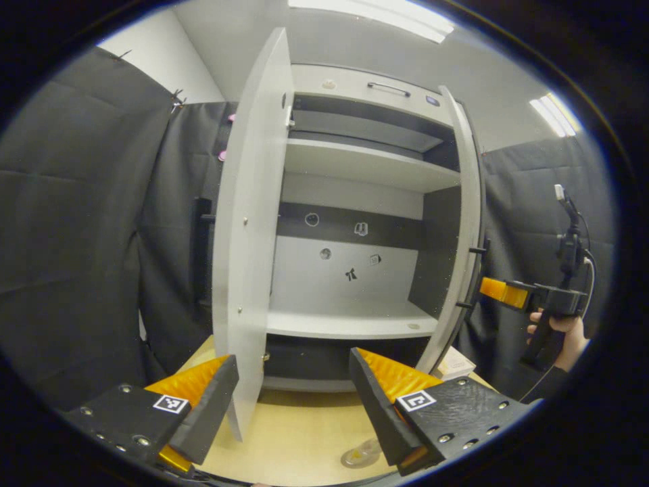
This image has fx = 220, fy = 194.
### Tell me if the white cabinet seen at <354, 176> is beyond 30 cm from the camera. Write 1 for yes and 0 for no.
1

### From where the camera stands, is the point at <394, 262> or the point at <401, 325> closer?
The point at <401, 325>

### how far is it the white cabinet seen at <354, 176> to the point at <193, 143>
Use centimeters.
Approximately 75 cm

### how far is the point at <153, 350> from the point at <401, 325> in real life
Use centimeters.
Approximately 113 cm

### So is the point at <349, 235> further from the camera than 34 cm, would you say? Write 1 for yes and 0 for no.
1

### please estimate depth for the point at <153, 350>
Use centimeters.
Approximately 70 cm

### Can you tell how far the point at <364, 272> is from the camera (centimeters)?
Approximately 74 cm

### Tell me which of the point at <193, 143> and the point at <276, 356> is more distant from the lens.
The point at <193, 143>

